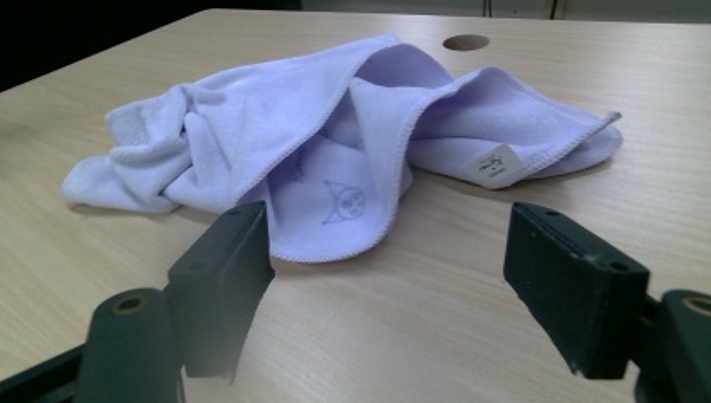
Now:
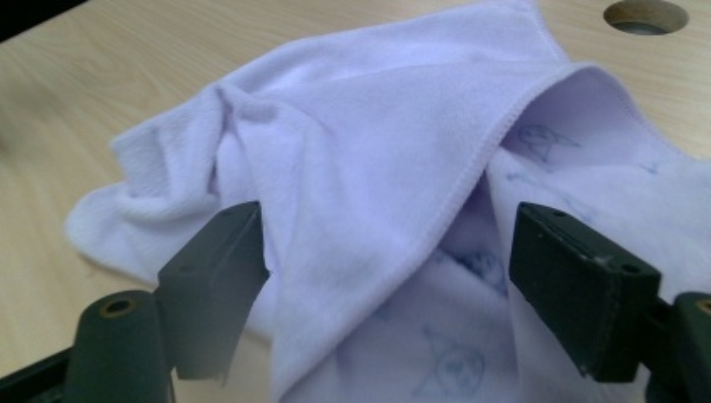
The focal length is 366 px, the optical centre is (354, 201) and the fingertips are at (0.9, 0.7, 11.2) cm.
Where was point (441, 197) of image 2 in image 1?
[325, 104]
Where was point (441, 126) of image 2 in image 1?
[327, 80]
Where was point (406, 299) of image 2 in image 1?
[312, 167]
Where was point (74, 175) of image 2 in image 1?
[60, 170]
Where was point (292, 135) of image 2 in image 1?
[236, 105]
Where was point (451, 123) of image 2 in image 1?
[332, 77]
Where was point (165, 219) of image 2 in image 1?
[149, 155]
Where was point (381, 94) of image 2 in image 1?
[294, 79]
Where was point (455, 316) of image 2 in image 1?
[343, 170]
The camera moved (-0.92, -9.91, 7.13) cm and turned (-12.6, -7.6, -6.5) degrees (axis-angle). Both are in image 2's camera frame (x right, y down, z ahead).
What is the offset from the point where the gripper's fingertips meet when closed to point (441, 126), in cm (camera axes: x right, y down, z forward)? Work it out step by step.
In image 1: (327, 80)
Lens distortion: small
Without the rotation = (327, 80) rotated by (12.6, 7.6, 6.5) degrees = (396, -18)
Disparity in y = -18 − 126 = -144 px
Pixels from centre = -18 − 201 = -219 px
Depth = (focal length × move down − pixels from centre × move ahead) / disparity = (366 × (-9.91) − (-219) × 7.13) / (-144) = (-3627.06 − (-1561.47)) / (-144) = -2065.59 / (-144) = 14.3 cm
Right of the camera = (x − centre x) × depth / focal length = (441 − 354) × 14.3 / 366 = 3.4 cm
Down from the camera = (y − centre y) × depth / focal length = (126 − 201) × 14.3 / 366 = -2.9 cm
Offset = (right, down, depth) − fingertips = (3.4, -2.9, 14.3) − (0.9, 0.7, 11.2) = (2.5, -3.6, 3.1) cm
If I closed now, would that point be between the fingertips? no
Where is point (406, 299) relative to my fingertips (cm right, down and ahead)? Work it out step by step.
In image 1: (312, 167)
Lens distortion: small
Without the rotation = (312, 167) rotated by (12.6, 7.6, 6.5) degrees = (369, 81)
Disparity in y = 81 − 299 = -218 px
Pixels from centre = 81 − 201 = -120 px
Depth = (focal length × move down − pixels from centre × move ahead) / disparity = (366 × (-9.91) − (-120) × 7.13) / (-218) = (-3627.06 − (-855.6)) / (-218) = -2771.46 / (-218) = 12.7 cm
Right of the camera = (x − centre x) × depth / focal length = (406 − 354) × 12.7 / 366 = 1.8 cm
Down from the camera = (y − centre y) × depth / focal length = (299 − 201) × 12.7 / 366 = 3.4 cm
Offset = (right, down, depth) − fingertips = (1.8, 3.4, 12.7) − (0.9, 0.7, 11.2) = (0.9, 2.7, 1.5) cm
If I closed now, would that point be between the fingertips? no
